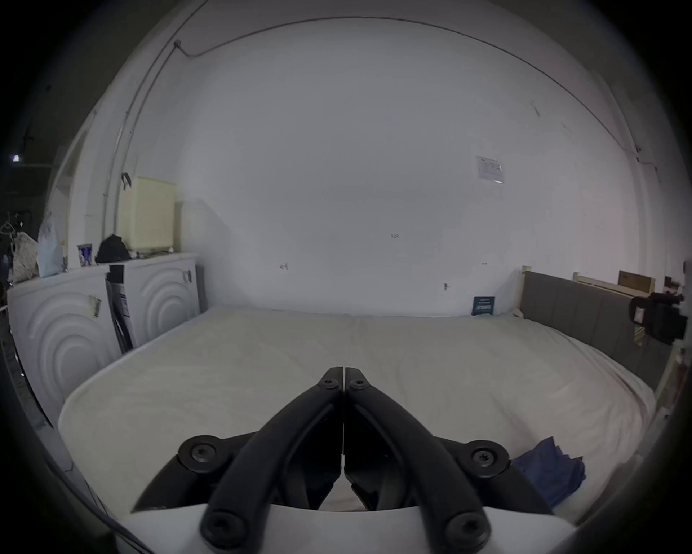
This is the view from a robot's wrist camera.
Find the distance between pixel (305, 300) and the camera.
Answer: ~1207 millimetres
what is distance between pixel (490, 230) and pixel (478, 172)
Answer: ~387 millimetres
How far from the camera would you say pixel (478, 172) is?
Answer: ~1031 millimetres
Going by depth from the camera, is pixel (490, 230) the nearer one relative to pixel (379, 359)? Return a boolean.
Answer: false
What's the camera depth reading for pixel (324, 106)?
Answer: ~1012 millimetres
